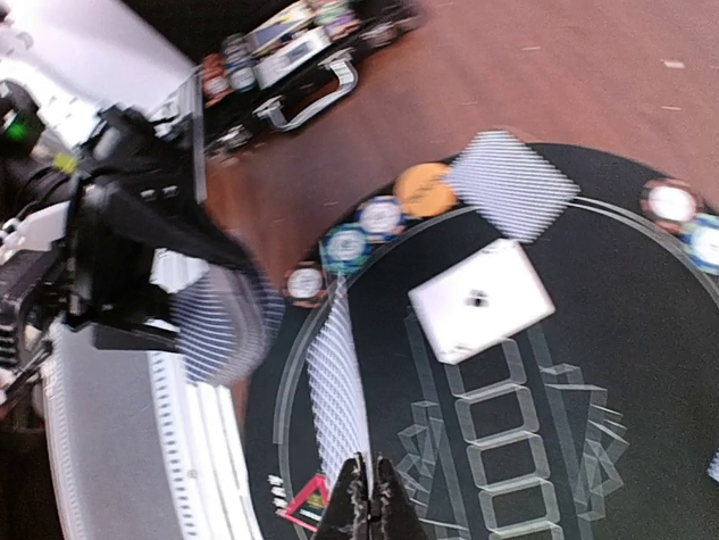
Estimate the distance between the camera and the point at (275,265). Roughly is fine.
371 millimetres
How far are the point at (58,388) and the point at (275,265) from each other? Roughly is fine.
576 millimetres
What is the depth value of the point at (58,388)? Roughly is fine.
557 millimetres
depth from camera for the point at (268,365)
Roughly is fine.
343 millimetres
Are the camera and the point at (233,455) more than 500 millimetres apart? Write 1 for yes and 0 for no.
0
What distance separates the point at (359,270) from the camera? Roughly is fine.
324 millimetres
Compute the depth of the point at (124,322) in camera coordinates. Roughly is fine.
187 millimetres
